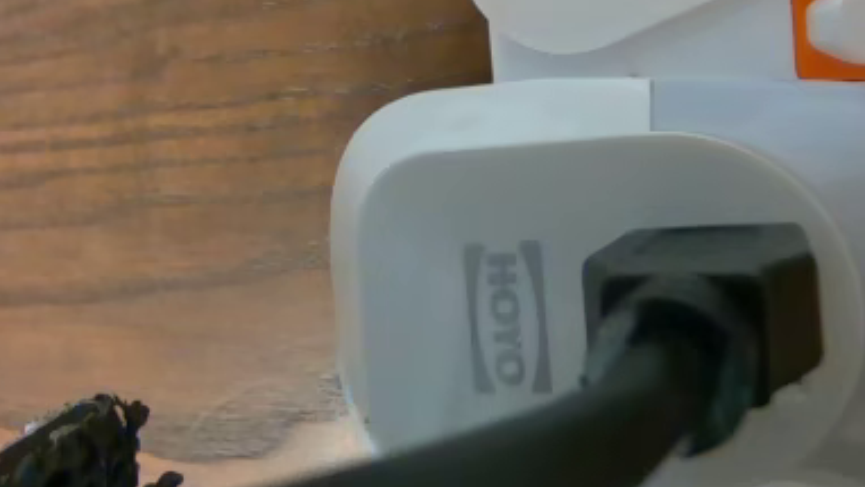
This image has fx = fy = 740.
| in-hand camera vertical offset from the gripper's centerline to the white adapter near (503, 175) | 0.038 m up |
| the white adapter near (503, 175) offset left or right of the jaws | 0.003 m right |
